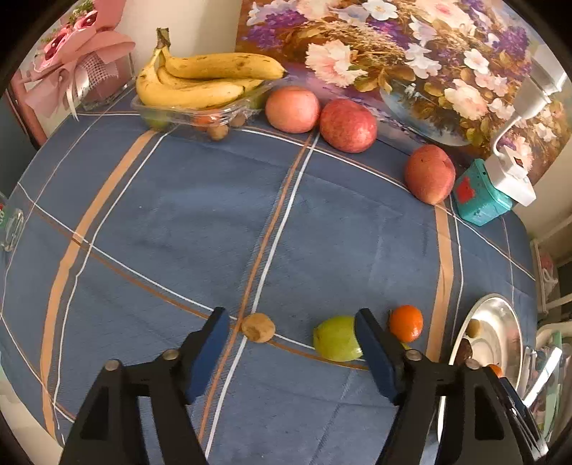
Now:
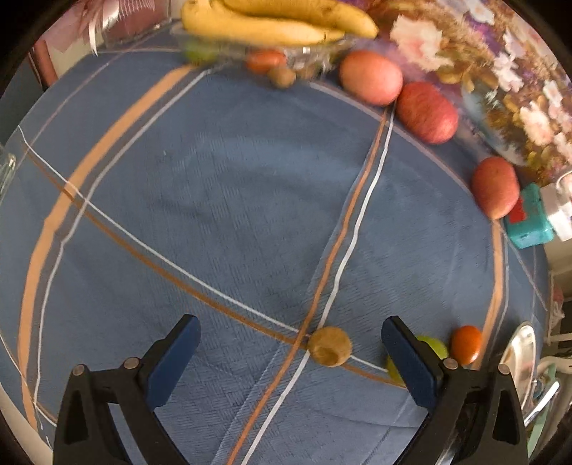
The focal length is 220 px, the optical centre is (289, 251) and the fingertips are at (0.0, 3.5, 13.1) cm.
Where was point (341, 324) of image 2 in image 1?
[268, 312]
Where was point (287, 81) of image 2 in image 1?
[221, 134]
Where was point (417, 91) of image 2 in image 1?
[330, 110]
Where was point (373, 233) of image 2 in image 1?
[291, 241]
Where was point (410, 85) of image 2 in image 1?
[326, 106]
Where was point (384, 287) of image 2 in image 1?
[304, 280]
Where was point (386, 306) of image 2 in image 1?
[309, 295]
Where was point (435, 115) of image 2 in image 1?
[348, 128]
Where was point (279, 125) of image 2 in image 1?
[216, 173]
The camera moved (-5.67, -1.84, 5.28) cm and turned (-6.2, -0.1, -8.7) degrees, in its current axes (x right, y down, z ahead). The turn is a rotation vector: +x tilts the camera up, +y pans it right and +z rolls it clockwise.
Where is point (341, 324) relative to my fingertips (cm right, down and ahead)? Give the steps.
Match in image 1: (268, 312)
Lens distortion: small
With the camera's turn undone = (268, 312) rotated by (6.2, 0.1, 8.7) degrees = (262, 283)
Parallax in x = 262 - 341 = -79 px
Pixels from centre = 262 - 289 = -27 px
Depth = (focal length × move right - pixels from centre × move ahead) / parallax = (220 × (-5.67) - (-27) × 5.28) / (-79) = (-1247.4 - (-142.56)) / (-79) = -1104.84 / (-79) = 14.0 cm
Right of the camera ≈ 3.6 cm
Down from the camera ≈ 5.0 cm
From the fingertips = (right, down, depth) - fingertips = (3.6, 5.0, 14.0) - (0.0, 3.5, 13.1) = (3.6, 1.5, 0.9) cm
Between the fingers? maybe
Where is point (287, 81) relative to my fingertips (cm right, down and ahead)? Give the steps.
Match in image 1: (221, 134)
Lens distortion: too large to triangulate
Estimated depth ≈ 16.2 cm
Right of the camera ≈ -0.1 cm
Down from the camera ≈ -15.9 cm
From the fingertips = (right, down, depth) - fingertips = (-0.1, -15.9, 16.2) - (0.0, 3.5, 13.1) = (-0.1, -19.4, 3.1) cm
Between the fingers? no
